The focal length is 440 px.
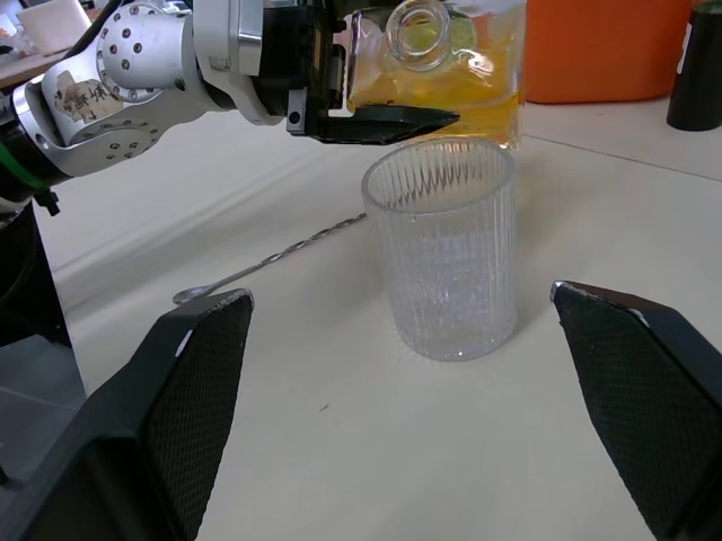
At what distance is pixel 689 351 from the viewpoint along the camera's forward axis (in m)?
0.07

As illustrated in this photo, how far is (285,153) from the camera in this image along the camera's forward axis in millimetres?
476

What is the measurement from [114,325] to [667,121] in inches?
17.90

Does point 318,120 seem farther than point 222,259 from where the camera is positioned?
No

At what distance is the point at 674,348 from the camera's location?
66 millimetres

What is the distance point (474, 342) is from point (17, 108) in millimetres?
294

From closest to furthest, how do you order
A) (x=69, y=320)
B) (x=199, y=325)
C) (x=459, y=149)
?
(x=199, y=325) → (x=459, y=149) → (x=69, y=320)

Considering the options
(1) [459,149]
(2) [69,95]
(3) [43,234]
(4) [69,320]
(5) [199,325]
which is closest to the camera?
(5) [199,325]

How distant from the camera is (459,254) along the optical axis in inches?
7.27

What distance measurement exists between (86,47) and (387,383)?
0.26m

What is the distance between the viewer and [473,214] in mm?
173

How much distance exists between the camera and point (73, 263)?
39.2 centimetres

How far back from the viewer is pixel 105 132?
0.27 meters

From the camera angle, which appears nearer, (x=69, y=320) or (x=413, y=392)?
(x=413, y=392)

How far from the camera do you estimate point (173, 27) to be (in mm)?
236

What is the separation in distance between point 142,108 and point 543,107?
0.35m

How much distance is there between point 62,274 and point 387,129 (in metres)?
0.32

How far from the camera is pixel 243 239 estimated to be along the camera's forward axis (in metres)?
0.36

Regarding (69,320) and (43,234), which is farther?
(43,234)

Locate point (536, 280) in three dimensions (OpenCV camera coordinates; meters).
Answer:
(0.102, 0.008, 0.257)

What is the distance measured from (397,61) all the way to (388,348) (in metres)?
0.15

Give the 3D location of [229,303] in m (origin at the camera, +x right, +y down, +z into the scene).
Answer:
(-0.026, 0.008, 0.088)

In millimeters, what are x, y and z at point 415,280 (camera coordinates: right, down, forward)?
(25, 6, 199)
